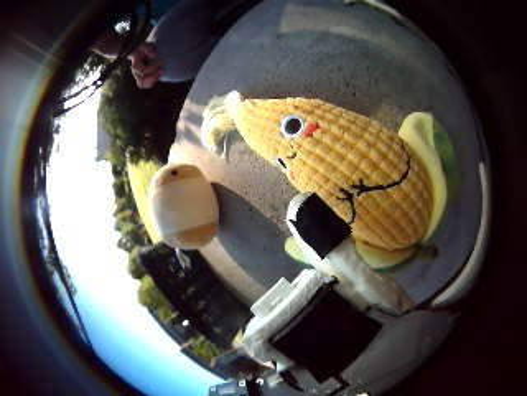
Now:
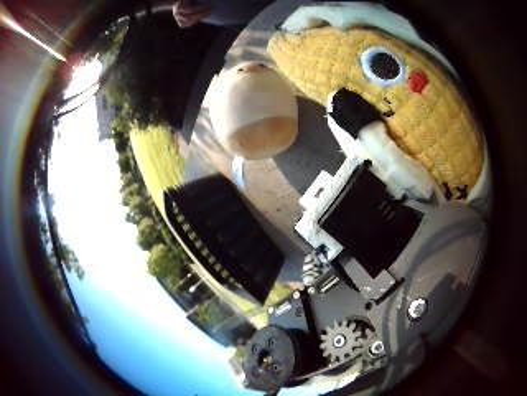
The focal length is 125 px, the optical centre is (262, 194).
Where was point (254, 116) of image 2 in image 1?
[169, 231]
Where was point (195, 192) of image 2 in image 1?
[160, 256]
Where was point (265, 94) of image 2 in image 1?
[172, 214]
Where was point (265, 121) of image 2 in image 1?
[177, 235]
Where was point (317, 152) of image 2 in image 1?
[244, 240]
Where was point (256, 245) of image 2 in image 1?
[216, 301]
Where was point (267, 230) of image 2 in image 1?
[228, 287]
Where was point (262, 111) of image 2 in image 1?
[173, 228]
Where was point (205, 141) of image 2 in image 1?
hidden
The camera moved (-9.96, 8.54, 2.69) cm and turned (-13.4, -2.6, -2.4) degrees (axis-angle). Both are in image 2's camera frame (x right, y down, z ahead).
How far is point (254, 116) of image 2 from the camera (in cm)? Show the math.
Same point in image 1: (169, 231)
Lens distortion: too large to triangulate
Estimated depth ~ 10.9 cm
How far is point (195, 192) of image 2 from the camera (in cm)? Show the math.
Same point in image 1: (160, 256)
Lens distortion: too large to triangulate
Estimated depth ~ 23.4 cm
